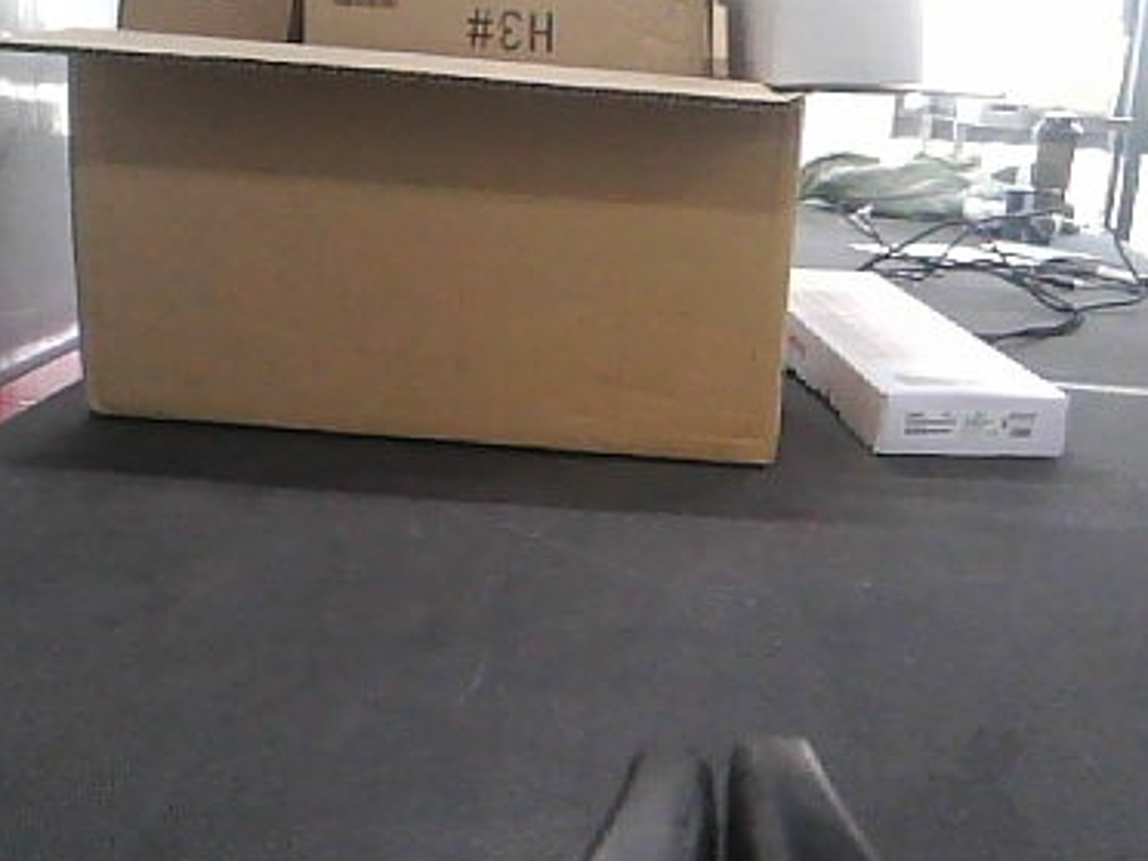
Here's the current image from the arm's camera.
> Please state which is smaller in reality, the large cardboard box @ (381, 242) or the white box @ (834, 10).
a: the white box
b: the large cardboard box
a: the white box
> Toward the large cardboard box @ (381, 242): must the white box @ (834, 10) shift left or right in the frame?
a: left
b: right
a: left
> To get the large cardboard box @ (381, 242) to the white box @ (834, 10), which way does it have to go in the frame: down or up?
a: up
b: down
a: up
